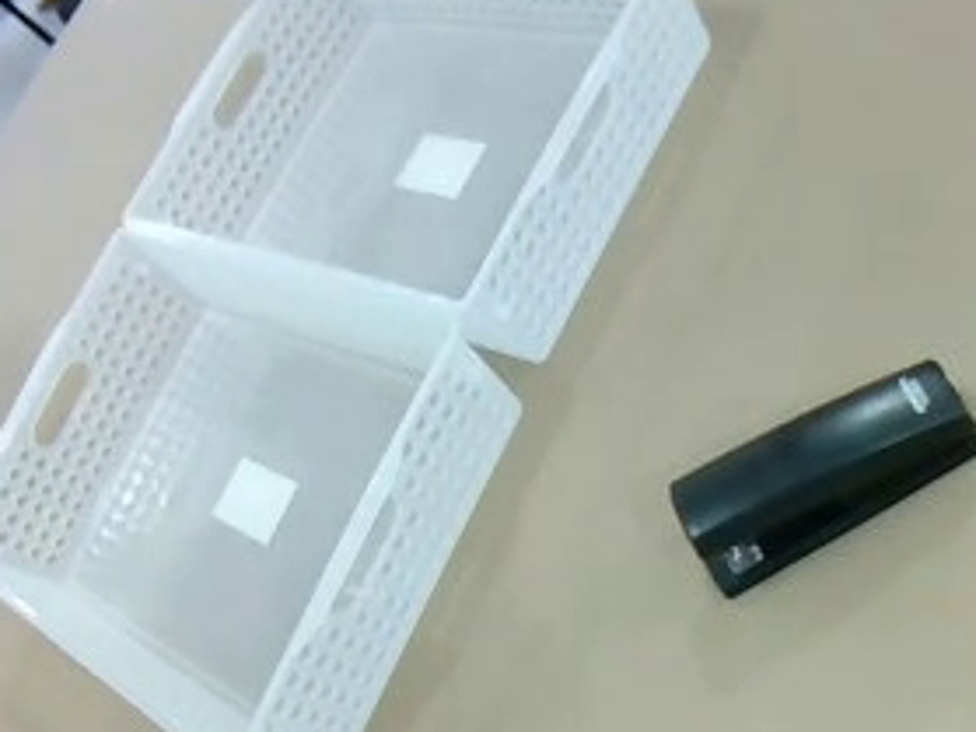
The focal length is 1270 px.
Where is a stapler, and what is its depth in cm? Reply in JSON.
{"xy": [830, 478], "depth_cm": 45.7}
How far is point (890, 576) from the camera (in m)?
0.472
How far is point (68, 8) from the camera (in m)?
2.119
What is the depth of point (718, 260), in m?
0.566
